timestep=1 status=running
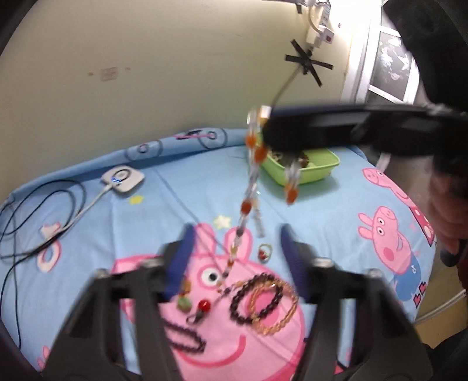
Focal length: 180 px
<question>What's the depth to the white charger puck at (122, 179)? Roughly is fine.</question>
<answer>about 30cm</answer>
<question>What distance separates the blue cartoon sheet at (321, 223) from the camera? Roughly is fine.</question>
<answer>about 28cm</answer>
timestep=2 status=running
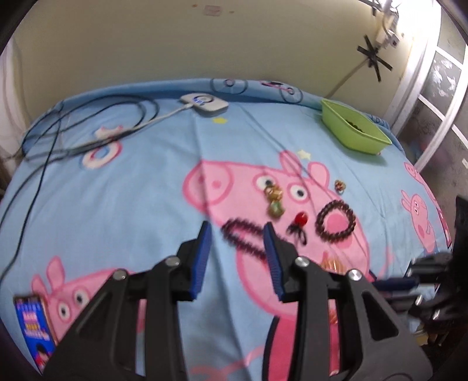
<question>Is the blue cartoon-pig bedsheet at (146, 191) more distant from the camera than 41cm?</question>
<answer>no</answer>
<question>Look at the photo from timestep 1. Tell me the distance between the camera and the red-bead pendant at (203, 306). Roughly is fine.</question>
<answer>about 16cm</answer>
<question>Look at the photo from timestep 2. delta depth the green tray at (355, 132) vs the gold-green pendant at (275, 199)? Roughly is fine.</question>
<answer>about 9cm</answer>
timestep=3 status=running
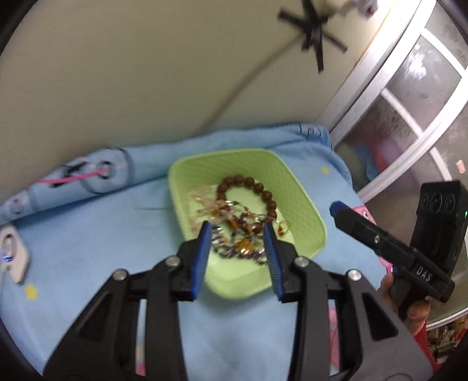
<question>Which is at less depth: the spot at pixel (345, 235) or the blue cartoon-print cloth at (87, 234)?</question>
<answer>the blue cartoon-print cloth at (87, 234)</answer>
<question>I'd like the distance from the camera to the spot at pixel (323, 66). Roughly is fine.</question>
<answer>about 28cm</answer>
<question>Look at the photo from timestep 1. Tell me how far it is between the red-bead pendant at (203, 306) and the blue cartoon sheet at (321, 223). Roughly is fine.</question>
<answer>about 23cm</answer>
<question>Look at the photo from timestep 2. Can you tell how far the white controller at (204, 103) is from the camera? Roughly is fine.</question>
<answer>about 32cm</answer>
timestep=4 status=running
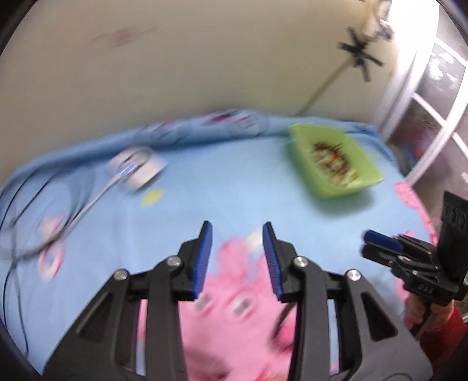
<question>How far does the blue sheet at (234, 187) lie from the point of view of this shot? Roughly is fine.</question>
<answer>about 28cm</answer>
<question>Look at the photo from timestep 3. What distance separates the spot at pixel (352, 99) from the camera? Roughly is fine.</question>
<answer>about 39cm</answer>
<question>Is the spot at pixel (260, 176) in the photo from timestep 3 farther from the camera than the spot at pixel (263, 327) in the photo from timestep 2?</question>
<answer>yes</answer>
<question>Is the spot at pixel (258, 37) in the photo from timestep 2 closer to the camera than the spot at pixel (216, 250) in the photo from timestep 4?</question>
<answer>no</answer>
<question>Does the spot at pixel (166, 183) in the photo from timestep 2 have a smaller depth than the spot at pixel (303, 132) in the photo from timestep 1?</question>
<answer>no</answer>
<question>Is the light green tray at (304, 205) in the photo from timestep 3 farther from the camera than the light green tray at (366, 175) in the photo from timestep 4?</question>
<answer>no</answer>
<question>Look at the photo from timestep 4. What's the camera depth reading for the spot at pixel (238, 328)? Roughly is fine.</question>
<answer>about 15cm</answer>
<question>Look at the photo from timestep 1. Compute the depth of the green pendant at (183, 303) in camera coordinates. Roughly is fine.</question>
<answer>about 17cm</answer>
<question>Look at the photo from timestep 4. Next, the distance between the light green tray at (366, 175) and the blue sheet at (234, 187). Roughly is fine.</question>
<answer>about 29cm</answer>
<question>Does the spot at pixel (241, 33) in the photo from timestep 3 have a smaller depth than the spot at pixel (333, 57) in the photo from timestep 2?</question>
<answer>yes</answer>
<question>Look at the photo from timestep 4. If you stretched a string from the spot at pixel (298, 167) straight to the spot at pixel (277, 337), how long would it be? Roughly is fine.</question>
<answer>about 28cm</answer>
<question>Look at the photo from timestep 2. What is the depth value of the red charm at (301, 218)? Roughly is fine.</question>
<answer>about 19cm</answer>
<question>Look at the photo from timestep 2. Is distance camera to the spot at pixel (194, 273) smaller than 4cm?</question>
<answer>no</answer>
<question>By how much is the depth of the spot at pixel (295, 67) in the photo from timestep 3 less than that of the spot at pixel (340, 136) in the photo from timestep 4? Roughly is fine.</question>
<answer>11cm</answer>
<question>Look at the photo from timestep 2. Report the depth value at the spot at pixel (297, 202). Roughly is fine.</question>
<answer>about 21cm</answer>
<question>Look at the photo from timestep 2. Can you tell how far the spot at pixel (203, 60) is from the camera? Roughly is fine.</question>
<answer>about 32cm</answer>
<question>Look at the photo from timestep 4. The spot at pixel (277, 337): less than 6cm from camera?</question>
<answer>no</answer>
